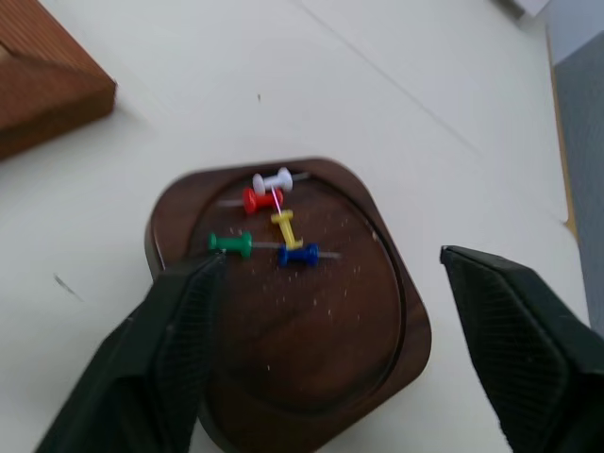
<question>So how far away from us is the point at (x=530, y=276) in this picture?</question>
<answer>7.4 centimeters</answer>
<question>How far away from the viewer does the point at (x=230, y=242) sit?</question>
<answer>12.1 centimeters</answer>
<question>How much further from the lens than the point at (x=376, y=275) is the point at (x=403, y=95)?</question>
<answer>10.1 centimeters</answer>
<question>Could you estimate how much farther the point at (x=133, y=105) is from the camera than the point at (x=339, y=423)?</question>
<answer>2.1 centimeters</answer>
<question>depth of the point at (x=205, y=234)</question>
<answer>11.9 centimeters</answer>
